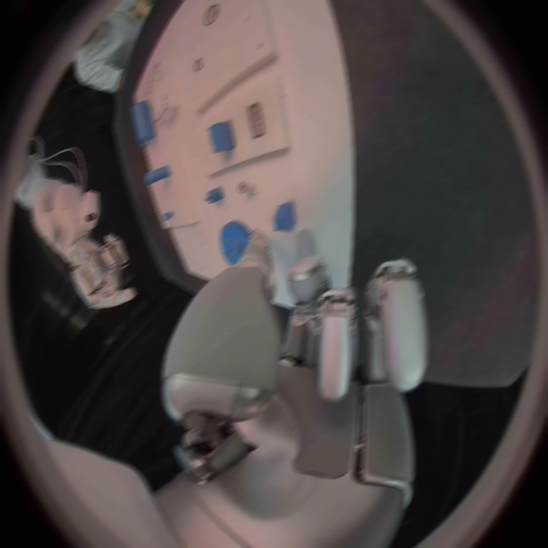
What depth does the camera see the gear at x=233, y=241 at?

About 18.6 centimeters.

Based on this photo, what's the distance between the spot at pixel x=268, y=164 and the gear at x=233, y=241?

About 8.6 centimeters.

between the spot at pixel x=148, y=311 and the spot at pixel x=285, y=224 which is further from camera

The spot at pixel x=148, y=311.

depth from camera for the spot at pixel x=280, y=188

About 14.0 centimeters.

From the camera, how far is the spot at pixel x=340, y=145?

About 9.7 centimeters.

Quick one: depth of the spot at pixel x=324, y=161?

About 10.9 centimeters.

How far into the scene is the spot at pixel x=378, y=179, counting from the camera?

About 9.5 centimeters.

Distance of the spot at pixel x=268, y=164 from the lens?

About 13.3 centimeters.

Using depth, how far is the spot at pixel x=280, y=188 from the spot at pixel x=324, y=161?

About 4.8 centimeters.

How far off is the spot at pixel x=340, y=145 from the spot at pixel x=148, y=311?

About 111.0 centimeters.

